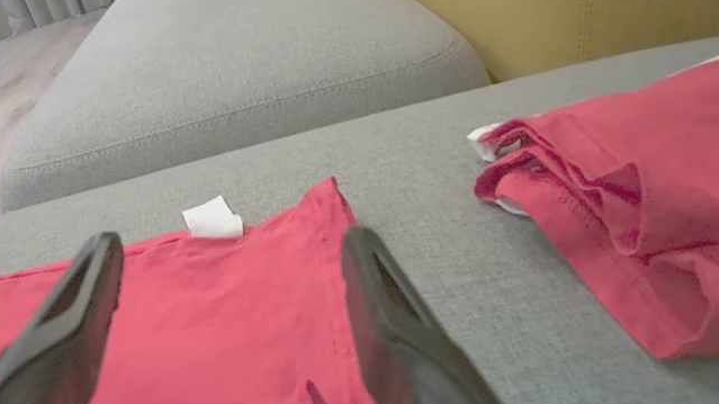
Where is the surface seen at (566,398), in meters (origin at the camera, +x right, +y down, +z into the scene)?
(0.061, 0.060, 0.185)

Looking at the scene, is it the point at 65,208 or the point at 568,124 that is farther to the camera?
the point at 65,208

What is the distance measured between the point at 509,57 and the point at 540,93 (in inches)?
10.53

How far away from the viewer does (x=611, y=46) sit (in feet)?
1.807

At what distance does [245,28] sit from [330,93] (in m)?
0.195

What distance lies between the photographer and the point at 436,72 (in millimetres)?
589

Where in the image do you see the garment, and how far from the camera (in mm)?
(203, 361), 202 mm

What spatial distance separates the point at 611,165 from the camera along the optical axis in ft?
0.666

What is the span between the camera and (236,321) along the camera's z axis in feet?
0.719

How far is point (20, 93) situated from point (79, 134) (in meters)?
1.805

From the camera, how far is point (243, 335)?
212mm

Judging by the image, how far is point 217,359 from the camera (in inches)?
7.98

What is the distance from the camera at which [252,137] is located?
558mm

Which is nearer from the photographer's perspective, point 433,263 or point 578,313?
point 578,313

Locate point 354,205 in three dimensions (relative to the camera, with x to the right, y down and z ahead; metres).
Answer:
(-0.003, 0.002, 0.288)

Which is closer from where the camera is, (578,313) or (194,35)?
(578,313)

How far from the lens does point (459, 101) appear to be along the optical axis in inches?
15.82

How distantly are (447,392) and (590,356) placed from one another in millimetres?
139
